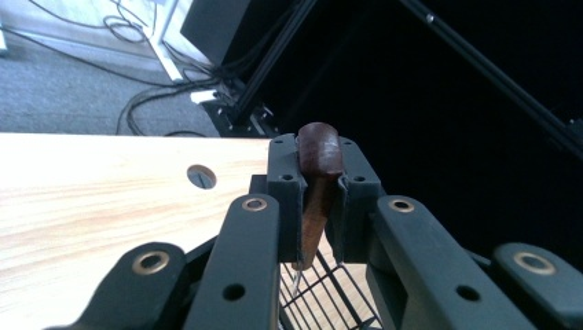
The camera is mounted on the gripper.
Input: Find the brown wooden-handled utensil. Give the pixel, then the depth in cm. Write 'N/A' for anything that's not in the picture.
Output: [318, 180], 9.0 centimetres
